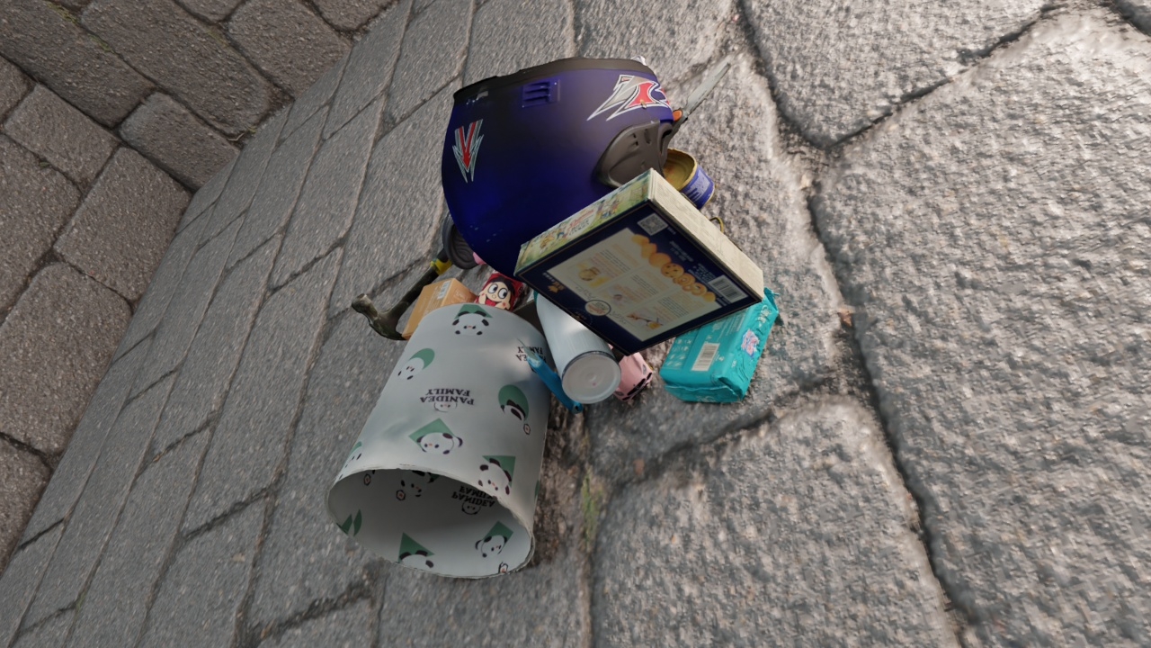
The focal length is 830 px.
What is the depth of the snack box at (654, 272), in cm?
83.2
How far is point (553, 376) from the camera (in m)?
0.91
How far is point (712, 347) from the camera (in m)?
0.84
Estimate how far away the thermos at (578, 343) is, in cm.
98.7
